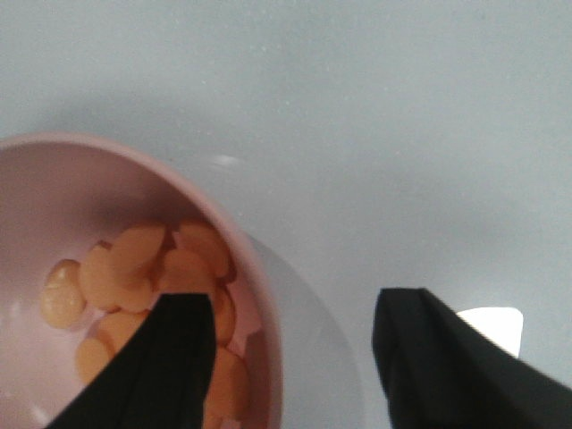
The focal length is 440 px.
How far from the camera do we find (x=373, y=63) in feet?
0.544

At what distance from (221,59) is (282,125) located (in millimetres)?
36

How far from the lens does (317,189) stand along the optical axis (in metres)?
0.170

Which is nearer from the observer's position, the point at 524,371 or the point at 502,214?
the point at 524,371

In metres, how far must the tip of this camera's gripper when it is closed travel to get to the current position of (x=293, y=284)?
0.057

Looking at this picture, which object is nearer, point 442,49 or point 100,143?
point 100,143

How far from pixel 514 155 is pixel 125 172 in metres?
0.134

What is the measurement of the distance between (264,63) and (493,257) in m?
0.112

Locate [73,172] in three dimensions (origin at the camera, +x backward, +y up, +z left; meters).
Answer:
(-0.145, 0.010, 0.069)

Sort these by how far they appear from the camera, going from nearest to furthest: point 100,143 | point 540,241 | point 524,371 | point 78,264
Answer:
1. point 524,371
2. point 100,143
3. point 540,241
4. point 78,264

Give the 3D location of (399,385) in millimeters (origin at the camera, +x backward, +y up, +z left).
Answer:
(-95, -39, -25)

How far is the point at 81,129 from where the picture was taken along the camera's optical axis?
7.16 inches

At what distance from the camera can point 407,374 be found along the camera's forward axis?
0.092 m

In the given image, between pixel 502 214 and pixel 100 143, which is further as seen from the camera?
pixel 502 214

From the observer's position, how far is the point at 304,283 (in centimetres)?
17.3

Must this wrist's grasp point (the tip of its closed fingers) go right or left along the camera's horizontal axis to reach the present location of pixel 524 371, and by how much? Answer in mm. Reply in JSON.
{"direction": "right", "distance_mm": 39}

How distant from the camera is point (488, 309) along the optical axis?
16.0cm

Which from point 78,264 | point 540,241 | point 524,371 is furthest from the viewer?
point 78,264

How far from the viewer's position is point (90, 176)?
14.8 centimetres

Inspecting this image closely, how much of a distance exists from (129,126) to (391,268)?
4.62 inches

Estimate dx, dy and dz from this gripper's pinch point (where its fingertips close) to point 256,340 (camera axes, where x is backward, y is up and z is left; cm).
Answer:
(-4.0, -1.7, 1.2)

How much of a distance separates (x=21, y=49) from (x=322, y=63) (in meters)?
0.127

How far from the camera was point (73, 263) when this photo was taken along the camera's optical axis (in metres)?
0.178

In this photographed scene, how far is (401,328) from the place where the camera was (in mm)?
101

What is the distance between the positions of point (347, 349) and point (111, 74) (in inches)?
5.66

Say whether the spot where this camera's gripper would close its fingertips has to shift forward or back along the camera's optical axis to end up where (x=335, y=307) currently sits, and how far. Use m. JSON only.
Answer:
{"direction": "forward", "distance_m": 0.054}

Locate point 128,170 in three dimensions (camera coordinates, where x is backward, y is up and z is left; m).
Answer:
(-0.139, 0.011, 0.049)
